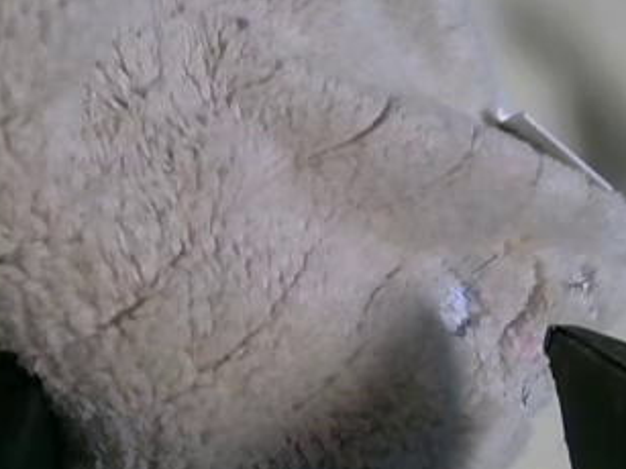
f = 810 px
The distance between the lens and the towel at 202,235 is 0.112 m.
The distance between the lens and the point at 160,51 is 0.117 m.
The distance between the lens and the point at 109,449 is 0.101 m.
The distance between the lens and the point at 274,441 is 0.115 m.
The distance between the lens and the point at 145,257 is 0.104 m.
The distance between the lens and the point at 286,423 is 0.117 m.
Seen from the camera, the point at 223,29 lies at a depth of 0.125 m.
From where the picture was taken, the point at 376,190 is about 0.141 m away.
